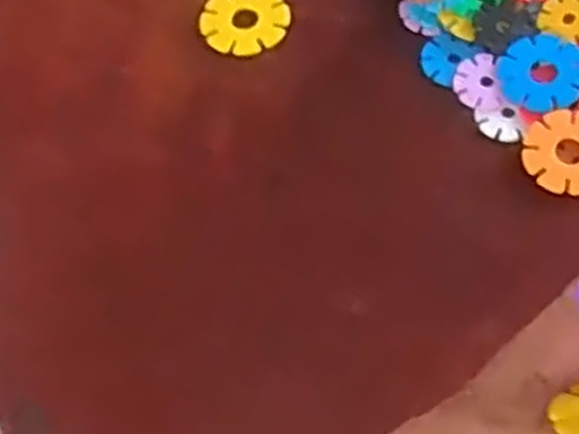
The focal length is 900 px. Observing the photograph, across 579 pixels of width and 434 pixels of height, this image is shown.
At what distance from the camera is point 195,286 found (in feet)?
1.306

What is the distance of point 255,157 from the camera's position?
42.7 cm

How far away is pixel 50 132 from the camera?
1.469 feet

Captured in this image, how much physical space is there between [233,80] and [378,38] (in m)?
0.075

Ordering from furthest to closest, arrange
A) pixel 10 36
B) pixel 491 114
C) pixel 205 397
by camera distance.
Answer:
pixel 10 36, pixel 491 114, pixel 205 397

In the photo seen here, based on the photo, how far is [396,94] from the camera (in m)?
0.437

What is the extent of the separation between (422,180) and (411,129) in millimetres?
28

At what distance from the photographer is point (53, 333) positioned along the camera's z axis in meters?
0.403

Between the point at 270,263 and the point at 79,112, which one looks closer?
the point at 270,263

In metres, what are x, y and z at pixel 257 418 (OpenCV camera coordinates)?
(-0.012, 0.084, 0.376)

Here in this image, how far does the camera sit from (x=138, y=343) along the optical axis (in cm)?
39.1

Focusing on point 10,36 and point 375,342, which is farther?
point 10,36

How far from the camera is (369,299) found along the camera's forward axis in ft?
1.293

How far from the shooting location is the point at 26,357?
40.1cm

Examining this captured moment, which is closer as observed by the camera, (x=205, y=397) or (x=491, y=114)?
(x=205, y=397)

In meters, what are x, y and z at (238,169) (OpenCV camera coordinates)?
(-0.022, -0.021, 0.424)

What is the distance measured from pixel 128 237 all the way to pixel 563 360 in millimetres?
231

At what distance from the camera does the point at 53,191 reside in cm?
43.2

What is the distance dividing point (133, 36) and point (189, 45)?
2.9 centimetres

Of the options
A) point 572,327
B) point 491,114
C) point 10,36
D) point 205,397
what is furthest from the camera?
point 10,36

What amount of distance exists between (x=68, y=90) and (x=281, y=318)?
0.160 meters

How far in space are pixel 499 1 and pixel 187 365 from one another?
232 millimetres

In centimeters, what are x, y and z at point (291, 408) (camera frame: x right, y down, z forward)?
(0.1, 8.0, 37.7)
